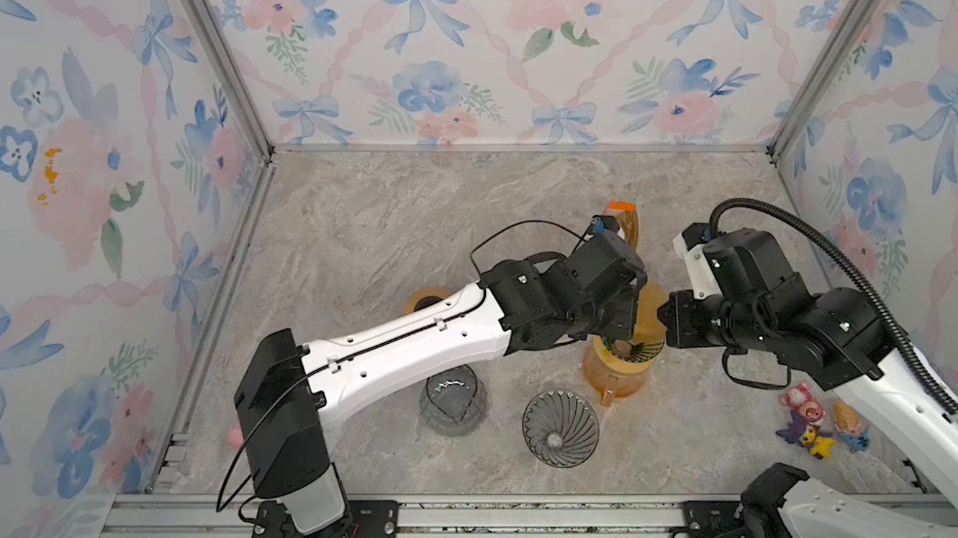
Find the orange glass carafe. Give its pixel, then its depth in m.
(611, 377), 0.834 m
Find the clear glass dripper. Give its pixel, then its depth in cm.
(563, 430), 82.3 cm
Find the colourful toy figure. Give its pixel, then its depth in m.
(803, 429), 0.823 m
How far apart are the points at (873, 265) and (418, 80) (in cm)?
94.5
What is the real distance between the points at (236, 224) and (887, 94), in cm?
129.6
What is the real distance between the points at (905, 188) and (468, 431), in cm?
83.2
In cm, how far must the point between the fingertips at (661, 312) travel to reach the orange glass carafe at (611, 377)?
16.4
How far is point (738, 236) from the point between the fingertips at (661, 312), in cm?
20.7
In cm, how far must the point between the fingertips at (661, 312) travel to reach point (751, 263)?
22.9
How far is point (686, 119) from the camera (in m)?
1.236
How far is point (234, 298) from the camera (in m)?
1.012
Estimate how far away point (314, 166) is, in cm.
122.4
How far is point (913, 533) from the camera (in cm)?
51.9
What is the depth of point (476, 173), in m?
1.206
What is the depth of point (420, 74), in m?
1.134
